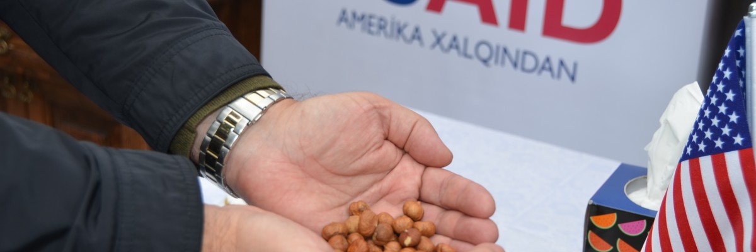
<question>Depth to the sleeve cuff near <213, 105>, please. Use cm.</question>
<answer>85.2cm</answer>
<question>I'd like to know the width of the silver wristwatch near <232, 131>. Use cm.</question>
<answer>2.1cm</answer>
